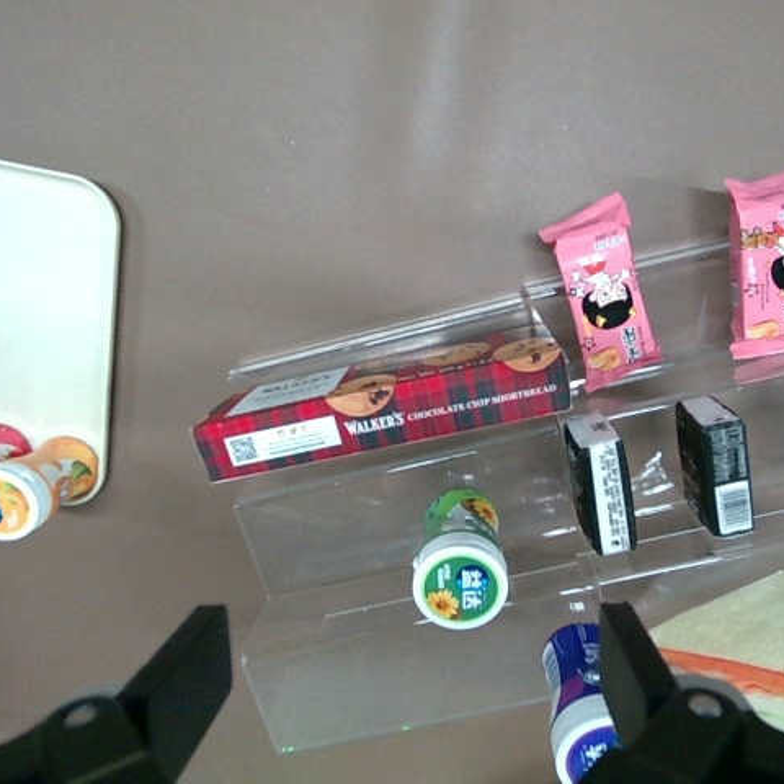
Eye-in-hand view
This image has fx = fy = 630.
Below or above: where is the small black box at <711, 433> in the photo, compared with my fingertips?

The small black box at <711, 433> appears above the fingertips in the photo.

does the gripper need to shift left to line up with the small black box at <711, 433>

No.

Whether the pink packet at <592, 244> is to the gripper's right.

Yes.

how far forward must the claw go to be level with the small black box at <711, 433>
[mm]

208 millimetres.

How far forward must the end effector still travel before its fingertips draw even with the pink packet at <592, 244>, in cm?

Something like 27.3 centimetres.

